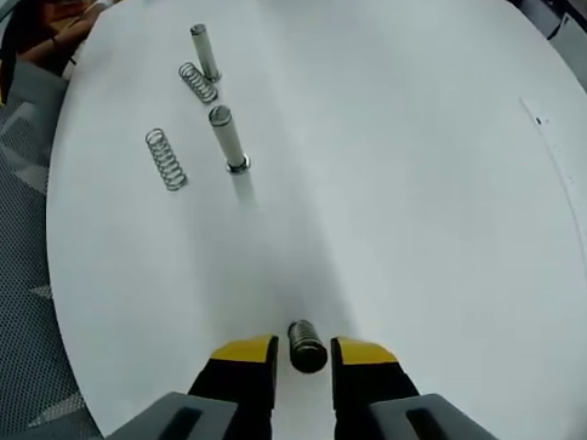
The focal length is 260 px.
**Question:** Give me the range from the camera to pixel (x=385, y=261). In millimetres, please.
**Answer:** Pixel (x=385, y=261) sits about 161 millimetres away.

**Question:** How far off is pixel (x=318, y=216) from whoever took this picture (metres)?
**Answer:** 0.167 metres from the camera.

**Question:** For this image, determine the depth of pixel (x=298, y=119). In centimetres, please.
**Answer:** Looks like 18.6 centimetres.

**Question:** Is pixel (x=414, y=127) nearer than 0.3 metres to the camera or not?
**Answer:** yep

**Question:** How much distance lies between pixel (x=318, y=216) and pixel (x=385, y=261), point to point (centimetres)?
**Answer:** 5.4 centimetres or so.

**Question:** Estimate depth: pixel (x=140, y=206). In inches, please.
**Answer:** 6.6 inches from the camera.

